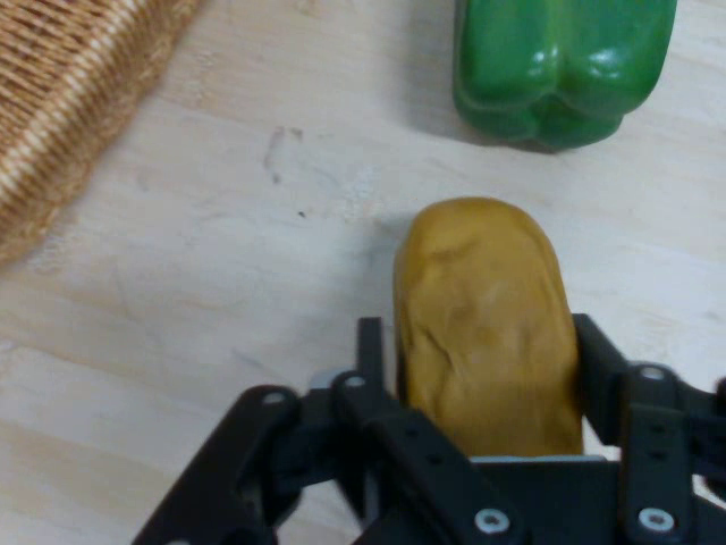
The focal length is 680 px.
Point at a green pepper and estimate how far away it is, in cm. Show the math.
Position in the image: (562, 68)
Opposite edges: (454, 74), (659, 74)
Size in pixels = 659 - 454 = 205 px
True size ~ 6.0 cm
Depth = focal length * true size / size in pixels = 680 * 6.0 / 205 = 19.9 cm
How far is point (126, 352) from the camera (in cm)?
23.1
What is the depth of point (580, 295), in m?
0.237
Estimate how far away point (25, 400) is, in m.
0.227
